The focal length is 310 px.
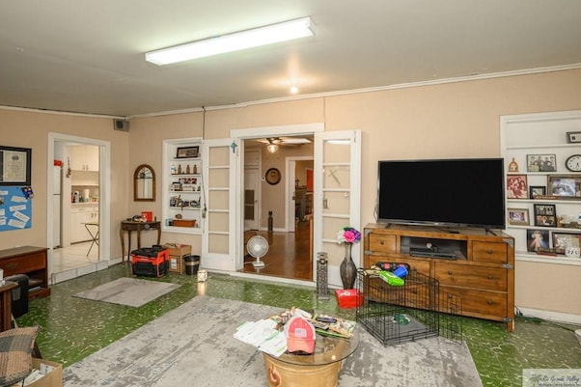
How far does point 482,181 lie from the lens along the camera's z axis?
3.36 meters

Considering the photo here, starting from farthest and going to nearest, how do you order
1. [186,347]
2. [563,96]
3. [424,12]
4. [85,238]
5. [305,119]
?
[85,238]
[305,119]
[563,96]
[186,347]
[424,12]

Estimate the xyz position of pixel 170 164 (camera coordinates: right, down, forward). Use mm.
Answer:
(-2145, -514, 5562)

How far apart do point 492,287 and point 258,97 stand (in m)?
3.65

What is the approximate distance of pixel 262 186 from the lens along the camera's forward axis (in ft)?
31.1

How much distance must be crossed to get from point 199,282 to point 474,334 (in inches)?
134

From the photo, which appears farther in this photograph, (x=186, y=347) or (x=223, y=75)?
(x=223, y=75)

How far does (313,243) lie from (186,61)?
2825 mm

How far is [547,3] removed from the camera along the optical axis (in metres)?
2.15

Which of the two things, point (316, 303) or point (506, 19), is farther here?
point (316, 303)

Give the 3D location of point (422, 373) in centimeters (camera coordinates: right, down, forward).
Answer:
(98, 135, 234)

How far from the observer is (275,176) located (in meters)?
9.34

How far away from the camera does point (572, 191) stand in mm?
3367

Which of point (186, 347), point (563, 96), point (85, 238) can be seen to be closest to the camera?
point (186, 347)

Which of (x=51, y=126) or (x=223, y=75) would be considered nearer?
(x=223, y=75)

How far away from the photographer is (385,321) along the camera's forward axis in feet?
10.1

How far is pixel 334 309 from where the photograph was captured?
3576 millimetres

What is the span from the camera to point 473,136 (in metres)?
3.66

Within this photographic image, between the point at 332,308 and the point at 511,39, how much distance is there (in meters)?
3.10

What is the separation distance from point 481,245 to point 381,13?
2374 mm

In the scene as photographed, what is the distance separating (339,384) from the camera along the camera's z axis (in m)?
2.21

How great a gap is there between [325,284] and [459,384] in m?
1.92

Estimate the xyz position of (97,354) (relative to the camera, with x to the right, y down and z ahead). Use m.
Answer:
(-1.60, 1.34, 2.56)
